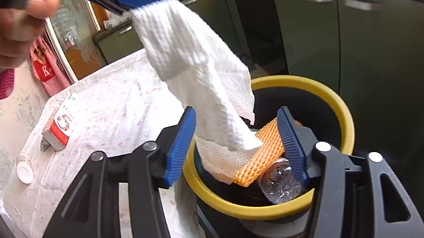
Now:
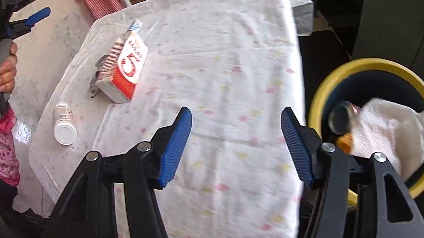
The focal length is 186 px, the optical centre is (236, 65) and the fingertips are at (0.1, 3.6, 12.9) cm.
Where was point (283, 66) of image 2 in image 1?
[151, 105]
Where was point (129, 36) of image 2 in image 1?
[63, 102]
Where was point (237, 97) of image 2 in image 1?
[119, 132]
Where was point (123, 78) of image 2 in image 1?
[59, 130]
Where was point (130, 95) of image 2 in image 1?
[65, 144]
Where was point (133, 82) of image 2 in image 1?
[67, 135]
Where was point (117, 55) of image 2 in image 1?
[55, 114]
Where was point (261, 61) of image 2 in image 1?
[140, 105]
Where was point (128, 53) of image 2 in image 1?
[62, 114]
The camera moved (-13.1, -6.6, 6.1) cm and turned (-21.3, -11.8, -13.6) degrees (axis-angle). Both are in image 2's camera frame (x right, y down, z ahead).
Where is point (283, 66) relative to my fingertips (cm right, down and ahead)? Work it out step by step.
In image 1: (151, 105)
Lens distortion: too large to triangulate
Depth ≈ 22.3 cm
Right of the camera ≈ 5.8 cm
Down from the camera ≈ 0.1 cm
Offset = (right, down, depth) − fingertips = (5.8, 0.1, 22.3) − (0.1, 3.6, 12.9) = (5.7, -3.5, 9.4) cm
Would the fingertips close on that exact spot? no
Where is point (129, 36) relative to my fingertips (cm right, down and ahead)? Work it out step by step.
In image 1: (63, 102)
Lens distortion: too large to triangulate
Depth ≈ 26.3 cm
Right of the camera ≈ -17.2 cm
Down from the camera ≈ -4.5 cm
Offset = (right, down, depth) − fingertips = (-17.2, -4.5, 26.3) − (0.1, 3.6, 12.9) = (-17.3, -8.1, 13.4) cm
Would the fingertips close on that exact spot? no
